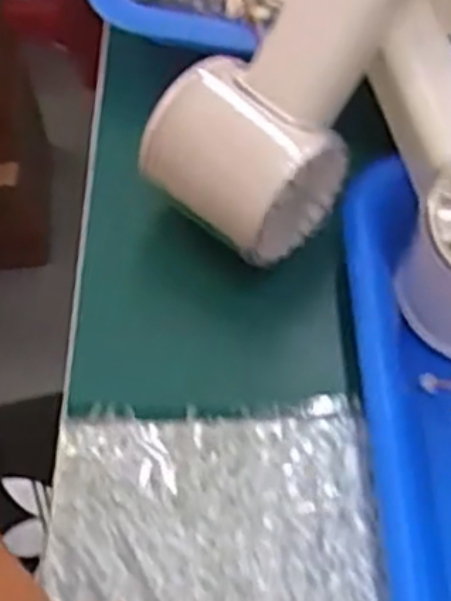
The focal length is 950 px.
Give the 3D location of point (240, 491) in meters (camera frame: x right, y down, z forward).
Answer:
(0.005, 0.065, 0.321)

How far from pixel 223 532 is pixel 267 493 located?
0.020 m

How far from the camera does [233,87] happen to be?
1.137ft

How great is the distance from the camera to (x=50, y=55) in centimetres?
124.1

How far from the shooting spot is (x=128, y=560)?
0.313m

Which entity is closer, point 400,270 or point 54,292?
point 400,270

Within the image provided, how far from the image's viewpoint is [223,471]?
12.80 inches

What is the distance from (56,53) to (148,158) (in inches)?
36.52

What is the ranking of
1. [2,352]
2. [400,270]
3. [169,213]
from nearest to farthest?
1. [400,270]
2. [169,213]
3. [2,352]

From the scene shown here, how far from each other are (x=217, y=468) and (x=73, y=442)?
5.3cm

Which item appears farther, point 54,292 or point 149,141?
point 54,292

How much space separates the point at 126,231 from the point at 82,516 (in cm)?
13.6

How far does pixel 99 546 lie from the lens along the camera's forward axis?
316 millimetres

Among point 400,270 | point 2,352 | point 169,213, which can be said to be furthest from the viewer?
point 2,352

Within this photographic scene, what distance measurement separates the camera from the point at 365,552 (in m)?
0.310

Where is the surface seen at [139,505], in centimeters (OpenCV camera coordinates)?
(-2.9, 7.0, 32.3)

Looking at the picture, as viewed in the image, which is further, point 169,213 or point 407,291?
point 169,213

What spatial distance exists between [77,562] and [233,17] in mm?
222

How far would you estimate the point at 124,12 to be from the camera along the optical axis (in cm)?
39.2

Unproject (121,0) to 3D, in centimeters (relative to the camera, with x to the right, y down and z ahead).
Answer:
(-4.3, -12.3, 39.6)

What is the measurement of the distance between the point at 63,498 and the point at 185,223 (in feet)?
0.419

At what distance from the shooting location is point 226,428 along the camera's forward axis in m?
0.334

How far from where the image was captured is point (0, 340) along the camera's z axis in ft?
3.899
